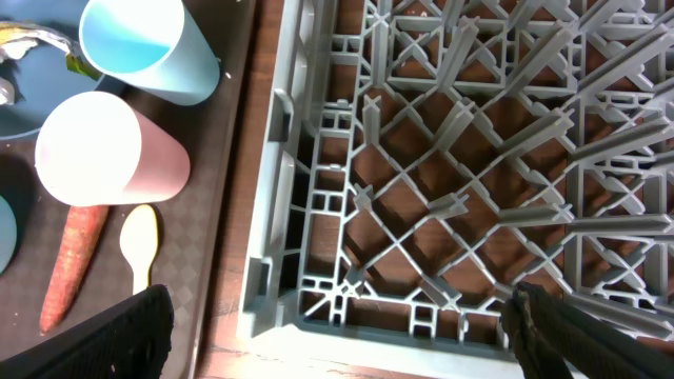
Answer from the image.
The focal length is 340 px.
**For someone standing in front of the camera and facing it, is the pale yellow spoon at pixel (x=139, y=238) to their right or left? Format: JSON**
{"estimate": "right"}

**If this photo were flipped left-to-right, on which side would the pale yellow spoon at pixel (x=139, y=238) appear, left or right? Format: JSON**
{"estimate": "right"}

